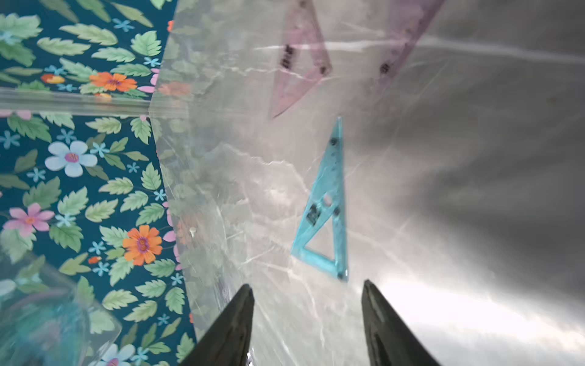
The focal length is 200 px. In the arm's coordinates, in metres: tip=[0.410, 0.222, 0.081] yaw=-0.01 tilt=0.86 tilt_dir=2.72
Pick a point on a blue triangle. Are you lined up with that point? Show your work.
Blue triangle: at (326, 205)
Spot straight below the gripper: (373, 247)
Error right in the image ≈ -0.040 m
Error up in the image ≈ 0.019 m
Image right, in the arm's axes = (cos(yaw), sin(yaw)) = (cos(-0.01), sin(-0.01)) = (1.000, -0.010)
Image up, in the arm's axes = (-sin(yaw), cos(yaw)) = (0.010, 1.000)
Move = error right × image right + error up × image up = -0.040 × (1.000, -0.010) + 0.019 × (0.010, 1.000) = (-0.040, 0.019) m
New position = tip + move = (0.410, 0.222) + (-0.040, 0.019) = (0.370, 0.241) m
Distance to move = √((-0.040)² + 0.019²) = 0.044 m
Lined up (within 0.02 m)? 0.044 ≥ 0.02, so no
